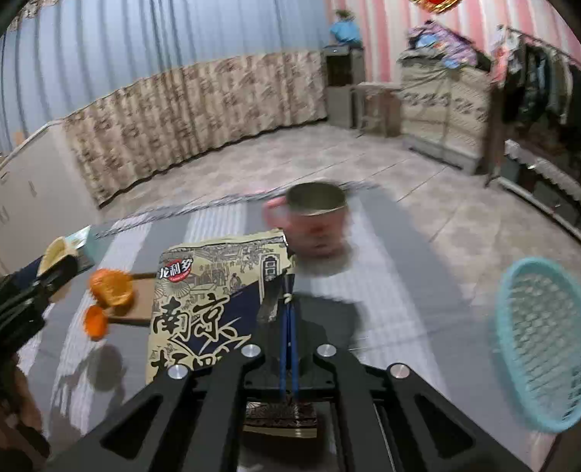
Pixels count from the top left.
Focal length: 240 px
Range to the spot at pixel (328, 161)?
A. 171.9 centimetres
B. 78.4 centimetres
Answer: A. 171.9 centimetres
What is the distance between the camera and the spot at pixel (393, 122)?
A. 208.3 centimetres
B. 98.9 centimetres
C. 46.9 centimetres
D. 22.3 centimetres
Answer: A. 208.3 centimetres
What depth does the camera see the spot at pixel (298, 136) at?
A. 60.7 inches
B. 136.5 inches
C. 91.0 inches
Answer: C. 91.0 inches
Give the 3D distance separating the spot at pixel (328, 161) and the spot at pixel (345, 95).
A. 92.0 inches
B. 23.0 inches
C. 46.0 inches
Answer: C. 46.0 inches
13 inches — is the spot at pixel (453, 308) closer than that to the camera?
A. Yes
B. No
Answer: A. Yes
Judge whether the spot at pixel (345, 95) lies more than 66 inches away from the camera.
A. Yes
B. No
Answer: A. Yes
